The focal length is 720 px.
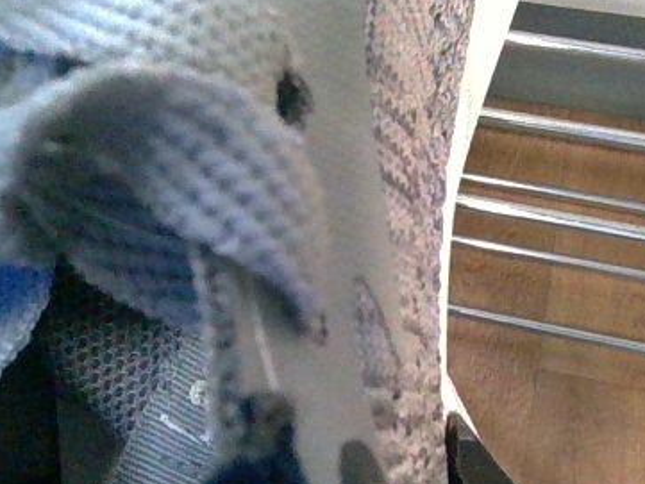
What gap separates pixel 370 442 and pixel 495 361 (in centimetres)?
54.3

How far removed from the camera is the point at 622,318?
1.946 ft

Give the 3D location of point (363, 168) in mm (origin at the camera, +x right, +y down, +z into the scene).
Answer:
(4, -7, 72)

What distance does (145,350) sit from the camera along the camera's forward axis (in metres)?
0.090

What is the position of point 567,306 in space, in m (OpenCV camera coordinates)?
(0.209, 0.055, 0.602)

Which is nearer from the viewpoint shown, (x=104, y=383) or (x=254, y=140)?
(x=254, y=140)

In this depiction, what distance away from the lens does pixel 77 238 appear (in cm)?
6.3

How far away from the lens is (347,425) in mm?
64

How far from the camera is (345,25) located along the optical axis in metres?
0.073

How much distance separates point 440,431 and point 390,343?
18 mm

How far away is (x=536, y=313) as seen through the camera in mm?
601

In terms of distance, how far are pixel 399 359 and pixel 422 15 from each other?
1.68 inches

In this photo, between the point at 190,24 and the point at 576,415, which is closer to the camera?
the point at 190,24

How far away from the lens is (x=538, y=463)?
546 mm

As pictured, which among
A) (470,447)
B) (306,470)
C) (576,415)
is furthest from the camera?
(576,415)

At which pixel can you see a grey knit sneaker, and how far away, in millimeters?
(399, 120), 80 millimeters

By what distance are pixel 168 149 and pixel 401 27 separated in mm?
34

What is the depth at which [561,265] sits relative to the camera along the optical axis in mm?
610
